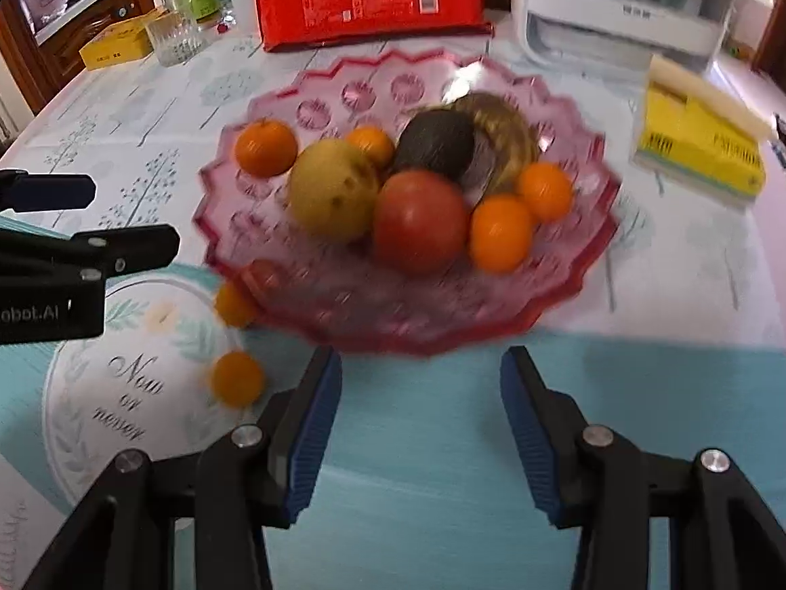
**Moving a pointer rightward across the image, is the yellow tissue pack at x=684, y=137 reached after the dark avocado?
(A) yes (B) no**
A

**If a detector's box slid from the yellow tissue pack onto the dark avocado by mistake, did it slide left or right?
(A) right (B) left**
B

